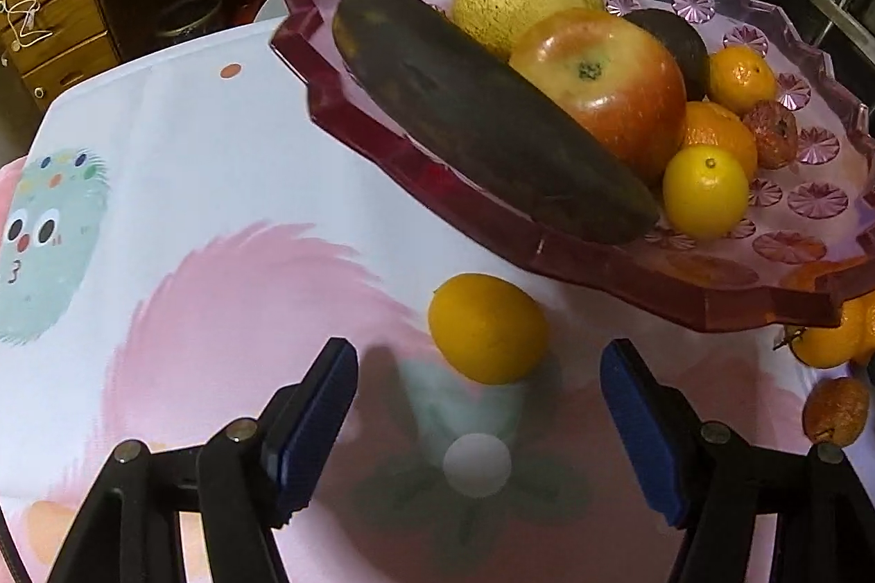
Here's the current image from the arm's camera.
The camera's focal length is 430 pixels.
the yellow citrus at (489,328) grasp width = 4 centimeters.
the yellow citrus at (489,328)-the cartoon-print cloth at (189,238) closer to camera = The yellow citrus.
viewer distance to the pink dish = 13 centimeters.
